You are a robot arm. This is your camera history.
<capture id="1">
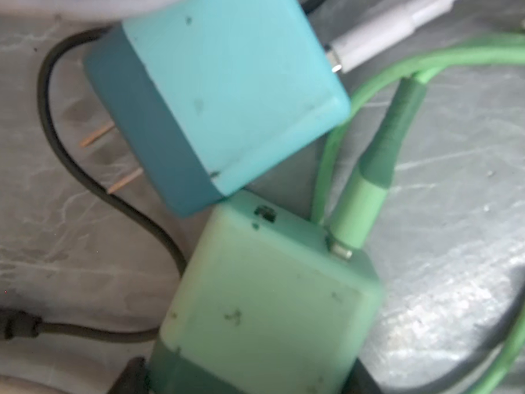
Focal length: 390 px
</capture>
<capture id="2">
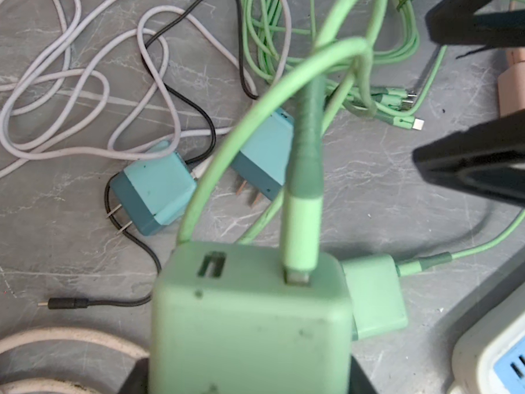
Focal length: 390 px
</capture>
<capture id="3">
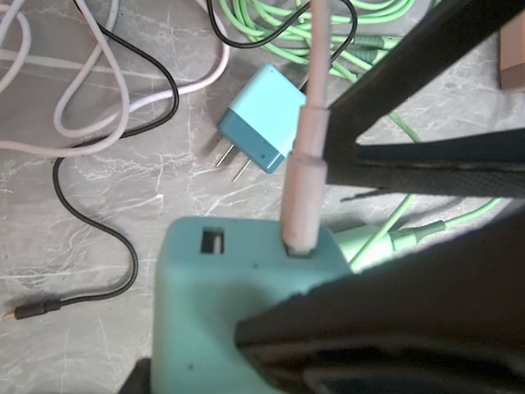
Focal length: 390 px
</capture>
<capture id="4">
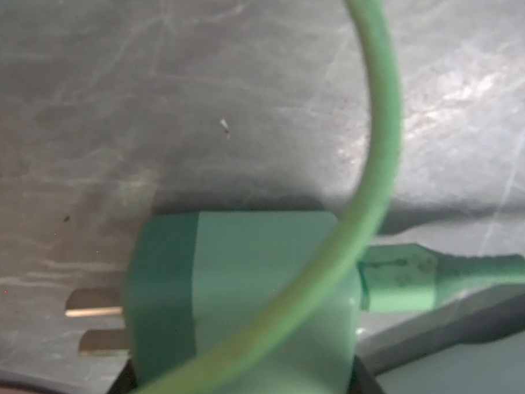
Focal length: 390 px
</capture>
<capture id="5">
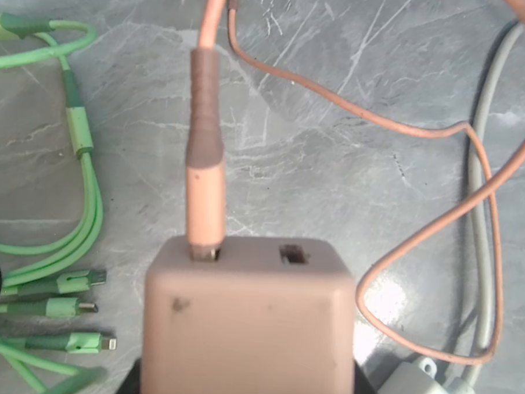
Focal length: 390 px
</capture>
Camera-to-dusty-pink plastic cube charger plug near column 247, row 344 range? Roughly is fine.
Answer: 7 centimeters
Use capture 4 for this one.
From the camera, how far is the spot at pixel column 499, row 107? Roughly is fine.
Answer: 8 centimeters
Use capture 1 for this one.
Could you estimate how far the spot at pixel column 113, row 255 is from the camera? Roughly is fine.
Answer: 12 centimeters
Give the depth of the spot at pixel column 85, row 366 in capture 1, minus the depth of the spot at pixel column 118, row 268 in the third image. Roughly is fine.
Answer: -11 centimeters
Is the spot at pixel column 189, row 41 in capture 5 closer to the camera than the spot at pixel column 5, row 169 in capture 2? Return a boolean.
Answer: True
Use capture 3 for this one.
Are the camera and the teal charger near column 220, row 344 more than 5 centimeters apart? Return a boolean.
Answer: True
